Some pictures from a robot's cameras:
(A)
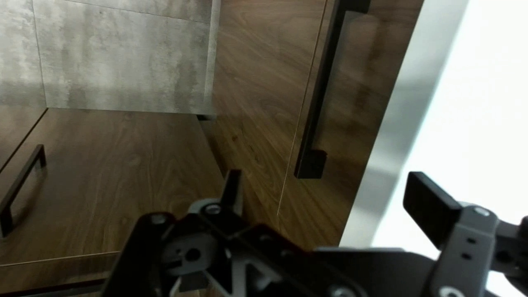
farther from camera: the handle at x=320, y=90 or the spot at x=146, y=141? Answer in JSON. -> {"estimate": "spot at x=146, y=141"}
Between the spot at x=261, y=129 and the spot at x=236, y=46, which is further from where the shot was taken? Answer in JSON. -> {"estimate": "spot at x=236, y=46"}
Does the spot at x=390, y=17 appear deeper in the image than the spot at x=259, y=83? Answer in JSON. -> {"estimate": false}
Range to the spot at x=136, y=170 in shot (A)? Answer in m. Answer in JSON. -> {"estimate_m": 0.604}
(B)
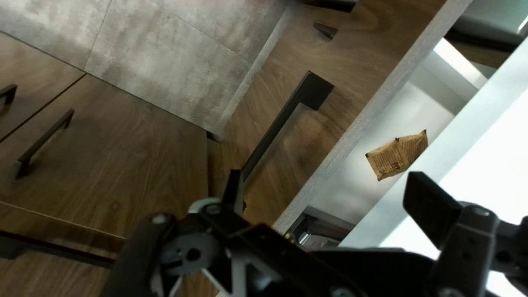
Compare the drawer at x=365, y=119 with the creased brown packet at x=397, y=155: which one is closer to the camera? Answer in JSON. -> {"estimate": "drawer"}
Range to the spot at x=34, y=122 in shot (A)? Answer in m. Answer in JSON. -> {"estimate_m": 0.719}
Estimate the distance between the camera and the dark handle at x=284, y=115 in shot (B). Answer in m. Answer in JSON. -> {"estimate_m": 0.343}
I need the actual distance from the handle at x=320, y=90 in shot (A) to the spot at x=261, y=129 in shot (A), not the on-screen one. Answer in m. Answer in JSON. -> {"estimate_m": 0.253}
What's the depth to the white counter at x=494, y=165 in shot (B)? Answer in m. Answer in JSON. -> {"estimate_m": 0.268}
